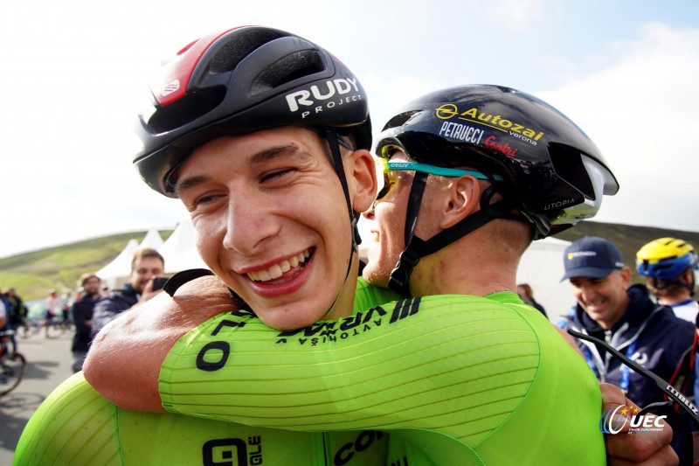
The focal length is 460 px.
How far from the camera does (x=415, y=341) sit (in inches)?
53.7

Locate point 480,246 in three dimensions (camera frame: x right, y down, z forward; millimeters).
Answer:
(633, 67, 2230)

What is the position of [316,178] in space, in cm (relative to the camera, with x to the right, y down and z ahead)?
(-13, -21, 181)

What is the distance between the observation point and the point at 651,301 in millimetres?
4656

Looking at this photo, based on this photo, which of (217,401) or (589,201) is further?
(589,201)

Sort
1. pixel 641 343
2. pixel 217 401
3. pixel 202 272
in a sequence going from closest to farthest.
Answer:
1. pixel 217 401
2. pixel 202 272
3. pixel 641 343

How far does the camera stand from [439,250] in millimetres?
2273

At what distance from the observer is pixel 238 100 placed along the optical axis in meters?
1.65

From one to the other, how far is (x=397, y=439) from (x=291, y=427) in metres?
0.55

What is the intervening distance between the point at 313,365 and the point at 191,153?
3.06 feet

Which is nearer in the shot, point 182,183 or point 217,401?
point 217,401

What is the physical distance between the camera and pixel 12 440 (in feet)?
26.0

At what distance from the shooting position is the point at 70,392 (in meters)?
1.67

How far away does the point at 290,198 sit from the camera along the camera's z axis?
5.58 feet

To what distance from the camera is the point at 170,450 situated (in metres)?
1.60

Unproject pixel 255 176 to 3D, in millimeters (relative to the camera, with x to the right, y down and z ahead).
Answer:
(-342, -207, 1687)

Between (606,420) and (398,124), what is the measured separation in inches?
66.0

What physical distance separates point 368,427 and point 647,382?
3.84m

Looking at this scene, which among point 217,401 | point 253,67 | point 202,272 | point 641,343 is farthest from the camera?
point 641,343

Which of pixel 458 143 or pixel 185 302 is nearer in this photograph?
pixel 185 302

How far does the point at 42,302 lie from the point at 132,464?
130ft

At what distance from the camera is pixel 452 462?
148 cm

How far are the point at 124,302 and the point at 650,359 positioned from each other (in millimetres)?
6474
